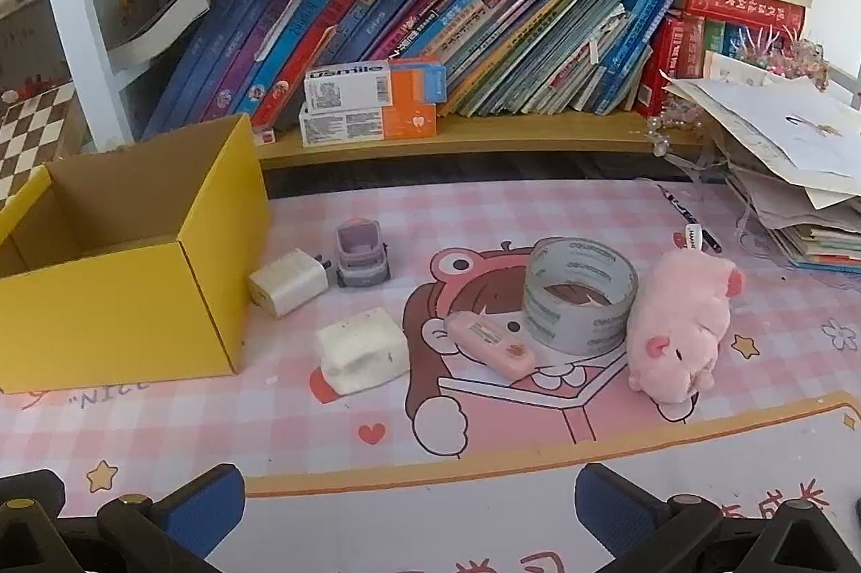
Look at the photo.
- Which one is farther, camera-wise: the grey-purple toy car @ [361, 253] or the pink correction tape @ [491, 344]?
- The grey-purple toy car
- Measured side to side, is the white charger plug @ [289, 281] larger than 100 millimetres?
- No
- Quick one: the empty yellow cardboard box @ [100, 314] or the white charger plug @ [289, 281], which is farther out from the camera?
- The white charger plug
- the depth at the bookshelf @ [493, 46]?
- About 502 millimetres
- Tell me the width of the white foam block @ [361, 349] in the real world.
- About 59 millimetres
